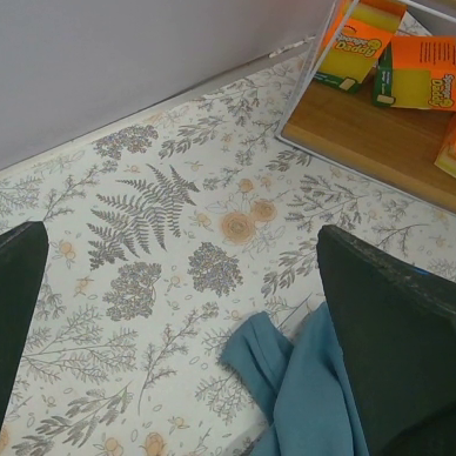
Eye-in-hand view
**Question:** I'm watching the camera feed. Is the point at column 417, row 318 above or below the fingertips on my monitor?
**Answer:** below

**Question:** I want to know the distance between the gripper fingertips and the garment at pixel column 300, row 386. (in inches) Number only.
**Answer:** 13.2

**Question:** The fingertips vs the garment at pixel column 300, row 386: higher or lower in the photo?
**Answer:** higher

